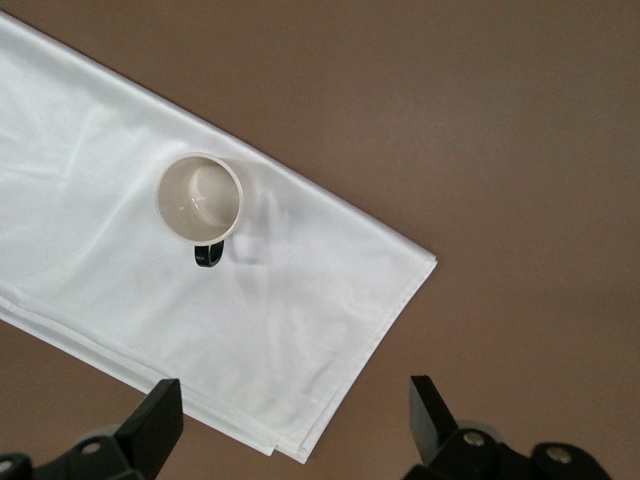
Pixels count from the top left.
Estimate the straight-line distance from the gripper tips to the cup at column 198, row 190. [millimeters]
It's 370 millimeters.
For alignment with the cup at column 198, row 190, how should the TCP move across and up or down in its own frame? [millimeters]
The in-plane displacement from the gripper axis to the cup at column 198, row 190 amounts to 140 millimeters left and 86 millimeters up.
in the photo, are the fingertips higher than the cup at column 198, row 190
Nope.
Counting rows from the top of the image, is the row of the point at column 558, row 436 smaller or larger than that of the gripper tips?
The row number is larger for the point at column 558, row 436.
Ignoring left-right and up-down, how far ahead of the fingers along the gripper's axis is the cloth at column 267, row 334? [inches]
13.3 inches along the approach axis.
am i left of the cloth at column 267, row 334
Nope.
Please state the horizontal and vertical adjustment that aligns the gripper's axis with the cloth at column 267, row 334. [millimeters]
The gripper should go 58 millimeters left and 102 millimeters down.
